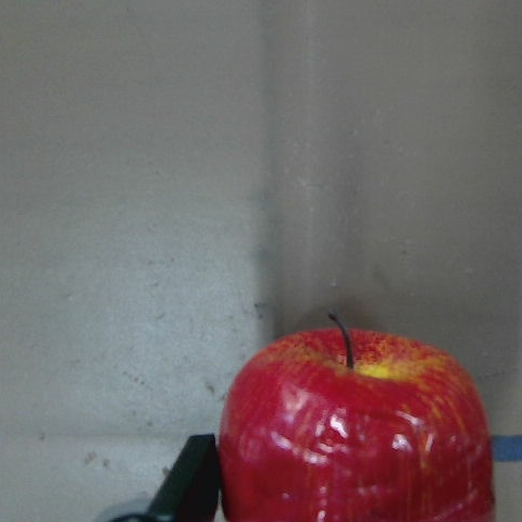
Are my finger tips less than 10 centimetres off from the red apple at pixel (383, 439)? Yes.
